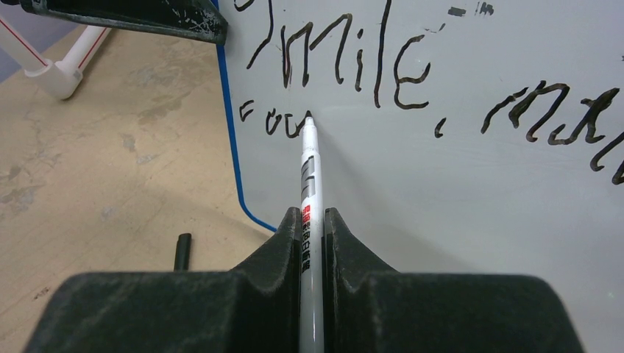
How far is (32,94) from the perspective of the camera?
1.485 feet

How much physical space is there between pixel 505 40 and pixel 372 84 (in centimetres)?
5.7

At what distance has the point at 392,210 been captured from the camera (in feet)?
0.636

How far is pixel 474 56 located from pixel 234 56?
13.0 centimetres

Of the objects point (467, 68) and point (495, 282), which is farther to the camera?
point (467, 68)

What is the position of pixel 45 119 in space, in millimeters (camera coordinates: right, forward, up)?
(-364, 420, 82)

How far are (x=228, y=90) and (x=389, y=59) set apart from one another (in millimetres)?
109

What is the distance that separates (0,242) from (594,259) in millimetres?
494

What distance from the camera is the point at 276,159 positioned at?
0.724ft

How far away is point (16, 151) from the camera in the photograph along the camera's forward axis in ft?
1.293

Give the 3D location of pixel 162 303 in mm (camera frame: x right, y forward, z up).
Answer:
(-19, 39, -15)

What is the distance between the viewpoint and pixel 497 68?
12.5cm

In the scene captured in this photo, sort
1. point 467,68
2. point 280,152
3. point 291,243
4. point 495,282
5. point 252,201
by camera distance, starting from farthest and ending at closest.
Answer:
point 252,201 > point 280,152 > point 467,68 > point 291,243 > point 495,282

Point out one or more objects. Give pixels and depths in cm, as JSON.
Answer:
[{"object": "thin black handwritten text", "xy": [359, 70], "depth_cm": 15.4}]

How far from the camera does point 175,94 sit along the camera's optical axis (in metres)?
0.415

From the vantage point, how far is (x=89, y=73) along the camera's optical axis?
18.21 inches

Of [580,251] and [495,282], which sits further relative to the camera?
[580,251]

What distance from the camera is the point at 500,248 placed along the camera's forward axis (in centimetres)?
17.2
